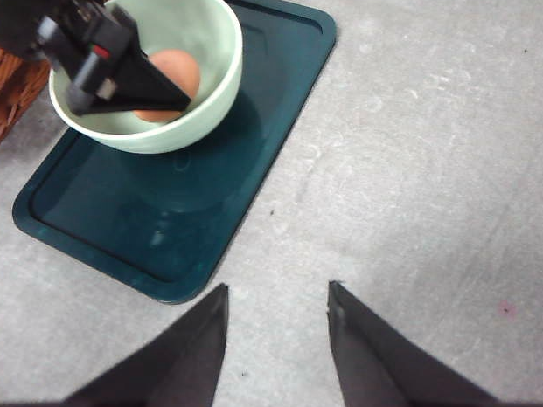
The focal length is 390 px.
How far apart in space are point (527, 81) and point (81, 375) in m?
0.377

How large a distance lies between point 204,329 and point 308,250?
180 millimetres

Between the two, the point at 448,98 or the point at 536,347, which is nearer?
the point at 536,347

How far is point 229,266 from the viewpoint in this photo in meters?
0.270

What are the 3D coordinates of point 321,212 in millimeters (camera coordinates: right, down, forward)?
(35, 6, 278)

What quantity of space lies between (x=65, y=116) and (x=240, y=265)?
146 millimetres

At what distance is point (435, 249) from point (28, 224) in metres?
0.285

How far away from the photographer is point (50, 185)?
305 mm

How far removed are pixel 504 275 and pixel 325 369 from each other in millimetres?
127

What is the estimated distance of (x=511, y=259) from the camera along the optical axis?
0.251 meters

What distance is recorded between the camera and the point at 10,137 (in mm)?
332

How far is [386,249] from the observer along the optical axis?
0.263 m

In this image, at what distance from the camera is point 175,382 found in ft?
0.250

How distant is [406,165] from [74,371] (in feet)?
0.857

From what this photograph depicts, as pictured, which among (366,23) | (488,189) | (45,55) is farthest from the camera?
(366,23)

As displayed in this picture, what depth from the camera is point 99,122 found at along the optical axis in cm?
27.7

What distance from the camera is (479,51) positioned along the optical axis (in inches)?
12.39

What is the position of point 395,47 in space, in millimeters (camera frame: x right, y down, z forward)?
(103, -129, 326)

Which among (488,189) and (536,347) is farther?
(488,189)

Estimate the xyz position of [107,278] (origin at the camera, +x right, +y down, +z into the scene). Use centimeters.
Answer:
(-11.3, 5.2, 27.6)

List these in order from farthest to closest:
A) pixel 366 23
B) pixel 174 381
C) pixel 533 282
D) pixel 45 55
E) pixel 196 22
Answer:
pixel 366 23 > pixel 196 22 > pixel 533 282 > pixel 45 55 > pixel 174 381

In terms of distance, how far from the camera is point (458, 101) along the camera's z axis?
29.9 cm

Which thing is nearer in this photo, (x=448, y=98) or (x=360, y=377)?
(x=360, y=377)
